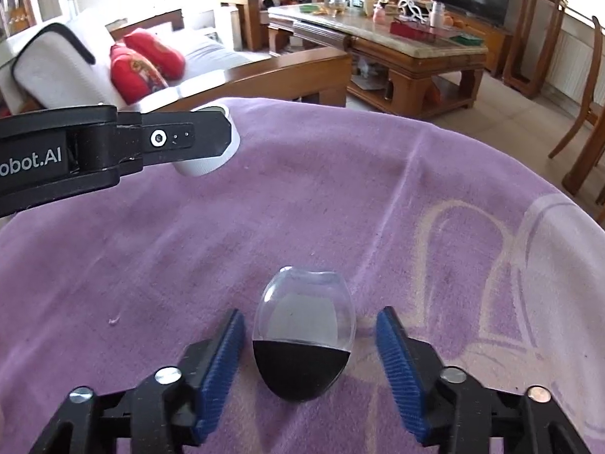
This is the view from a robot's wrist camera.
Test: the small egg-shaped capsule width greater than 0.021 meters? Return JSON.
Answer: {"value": true}
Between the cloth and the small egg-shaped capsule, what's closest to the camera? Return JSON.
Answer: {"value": "small egg-shaped capsule"}
